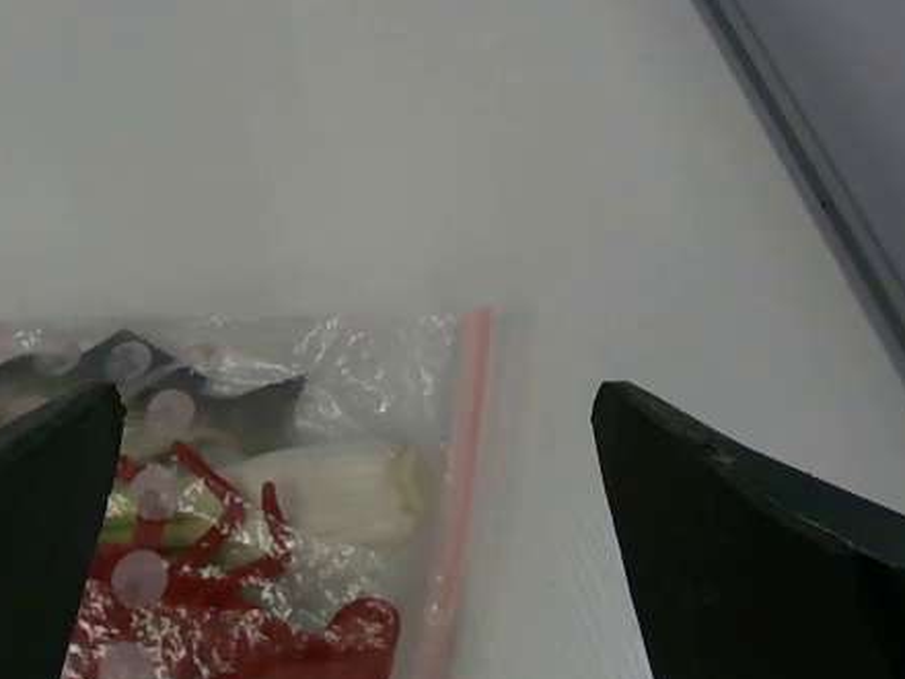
Which way does the red plastic lobster seen at column 206, row 634 slide in the picture if it's pulled toward the pink strip seen at column 478, row 326, right or left?
A) right
B) left
A)

Sliding the camera sideways to centre the bag seen at column 262, row 630, which way should it move, left or right?
A) right
B) left
B)

Starting your eye at the red plastic lobster seen at column 206, row 634 in the image and moving it to the pink strip seen at column 478, row 326, does your gaze move right or left?
A) left
B) right
B)

If arms enter from the left and right edges of the photo and the nearer arm always does the grasp, should the right arm take the bag seen at column 262, row 630?
A) yes
B) no
B)

